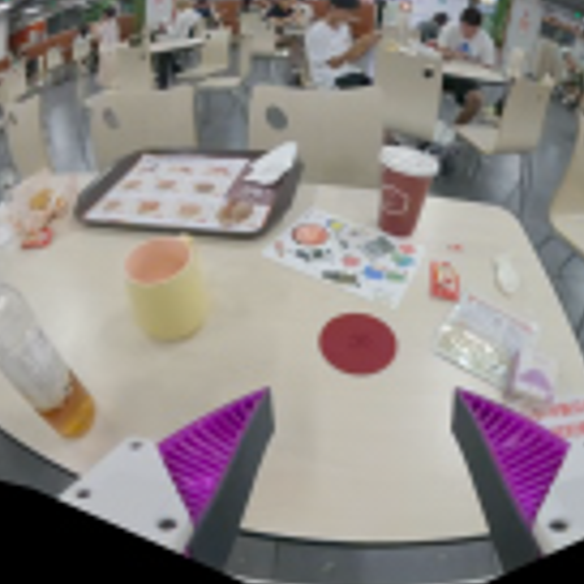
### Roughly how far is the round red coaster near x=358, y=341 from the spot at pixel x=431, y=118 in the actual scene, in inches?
Somewhere around 64 in.

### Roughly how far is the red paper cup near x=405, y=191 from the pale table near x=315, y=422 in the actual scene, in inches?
Somewhere around 14 in.

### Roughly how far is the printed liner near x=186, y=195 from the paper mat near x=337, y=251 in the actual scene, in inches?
Somewhere around 12 in.

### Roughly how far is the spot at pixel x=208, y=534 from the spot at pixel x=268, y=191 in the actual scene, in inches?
Somewhere around 26 in.

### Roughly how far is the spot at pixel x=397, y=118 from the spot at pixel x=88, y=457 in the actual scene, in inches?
Somewhere around 75 in.

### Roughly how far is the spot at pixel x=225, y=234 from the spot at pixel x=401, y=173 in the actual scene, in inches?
Somewhere around 11 in.

